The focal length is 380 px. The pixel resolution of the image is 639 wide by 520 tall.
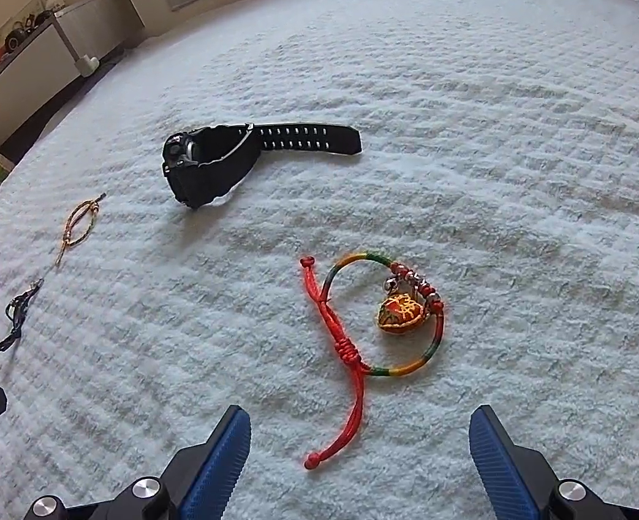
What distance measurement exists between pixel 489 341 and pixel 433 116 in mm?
173

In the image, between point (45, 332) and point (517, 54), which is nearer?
point (45, 332)

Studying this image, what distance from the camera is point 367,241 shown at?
0.608ft

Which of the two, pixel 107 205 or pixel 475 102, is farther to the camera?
pixel 107 205

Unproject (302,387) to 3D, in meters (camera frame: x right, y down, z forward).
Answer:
(-0.007, 0.052, 0.149)

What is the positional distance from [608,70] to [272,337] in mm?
390

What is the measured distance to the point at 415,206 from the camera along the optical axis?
7.49 inches

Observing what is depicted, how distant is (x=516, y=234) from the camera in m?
0.16

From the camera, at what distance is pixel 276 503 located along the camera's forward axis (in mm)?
121

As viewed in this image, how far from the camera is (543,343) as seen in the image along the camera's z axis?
129 millimetres

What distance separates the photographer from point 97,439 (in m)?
0.16

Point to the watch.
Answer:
(217, 159)

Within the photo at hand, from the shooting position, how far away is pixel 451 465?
0.369ft

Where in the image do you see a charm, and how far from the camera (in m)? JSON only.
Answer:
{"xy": [389, 318], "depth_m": 0.149}

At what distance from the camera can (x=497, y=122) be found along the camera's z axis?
0.23 m

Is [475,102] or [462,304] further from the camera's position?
[475,102]

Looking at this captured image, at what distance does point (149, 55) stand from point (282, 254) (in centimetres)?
92.0

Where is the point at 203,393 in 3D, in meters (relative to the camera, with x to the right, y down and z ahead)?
(-0.055, 0.059, 0.161)

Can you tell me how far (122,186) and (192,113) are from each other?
108 millimetres
